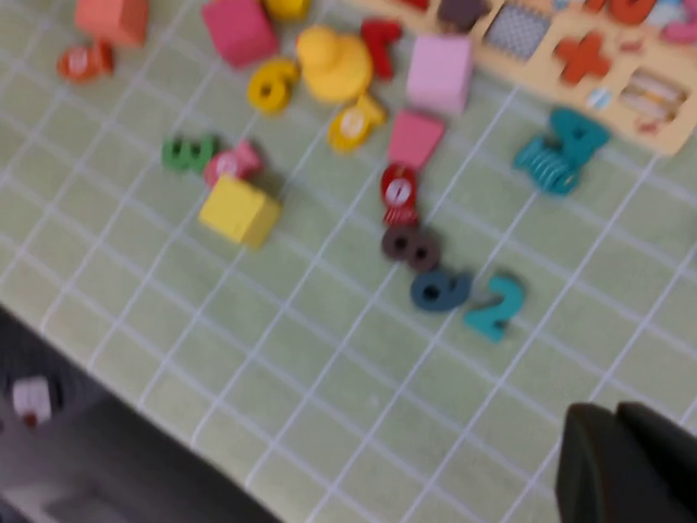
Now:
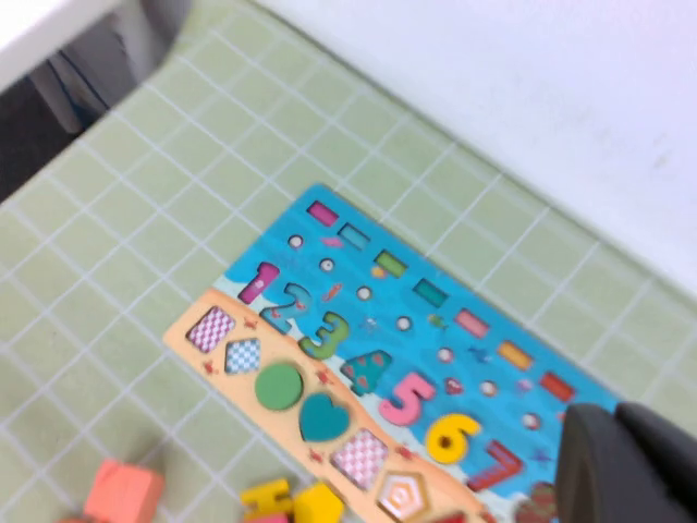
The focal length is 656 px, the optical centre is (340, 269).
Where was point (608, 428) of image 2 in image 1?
on the gripper
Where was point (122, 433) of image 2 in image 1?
out of view
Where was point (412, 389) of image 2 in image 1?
out of view
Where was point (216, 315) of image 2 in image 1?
out of view
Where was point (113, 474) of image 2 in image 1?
out of view
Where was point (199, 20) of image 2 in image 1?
out of view
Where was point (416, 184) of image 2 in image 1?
out of view
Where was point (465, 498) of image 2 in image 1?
out of view
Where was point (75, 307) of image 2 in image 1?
out of view
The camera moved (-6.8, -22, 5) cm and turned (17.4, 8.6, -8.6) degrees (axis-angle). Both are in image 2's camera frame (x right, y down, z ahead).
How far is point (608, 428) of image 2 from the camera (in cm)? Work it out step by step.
In image 1: it moves with the camera, so can't triangulate
Estimated depth ≈ 10.1 cm
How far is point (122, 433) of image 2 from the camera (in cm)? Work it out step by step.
In image 1: out of view, so can't triangulate
Estimated depth ≈ 48.6 cm
